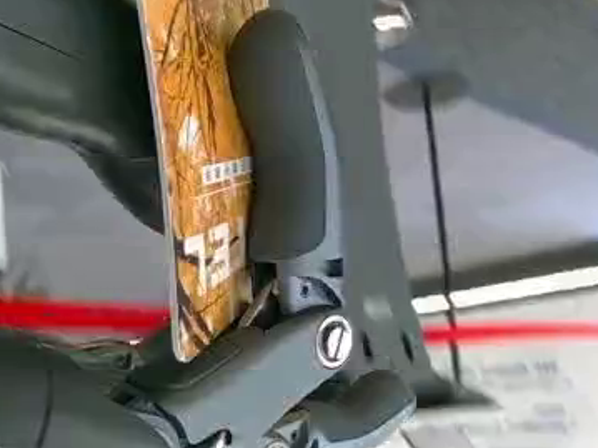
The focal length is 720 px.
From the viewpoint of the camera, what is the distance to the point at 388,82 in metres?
2.290

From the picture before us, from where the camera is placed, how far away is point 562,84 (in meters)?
2.417

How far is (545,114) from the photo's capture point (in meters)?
2.624

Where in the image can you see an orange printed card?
[197, 62]

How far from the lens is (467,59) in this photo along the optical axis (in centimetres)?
220.5
